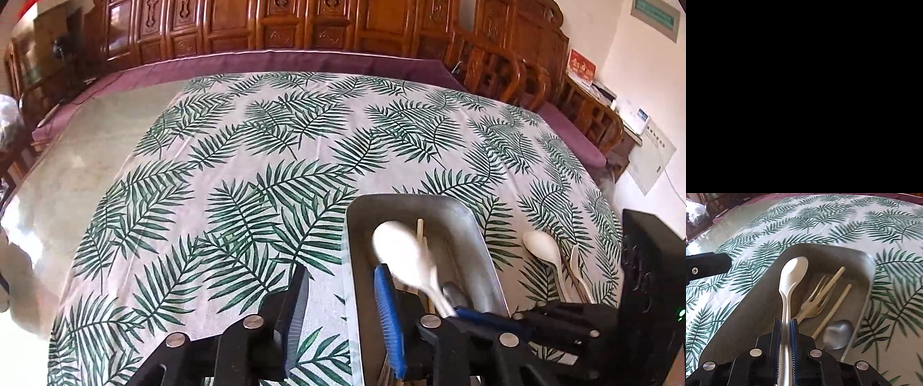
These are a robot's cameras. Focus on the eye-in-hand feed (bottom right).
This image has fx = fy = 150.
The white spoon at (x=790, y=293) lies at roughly 5.6 inches from the camera.
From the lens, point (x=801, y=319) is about 6.8 inches away.
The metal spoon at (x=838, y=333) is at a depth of 6.4 inches.
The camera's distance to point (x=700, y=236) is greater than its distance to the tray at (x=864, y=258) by 18.5 inches.
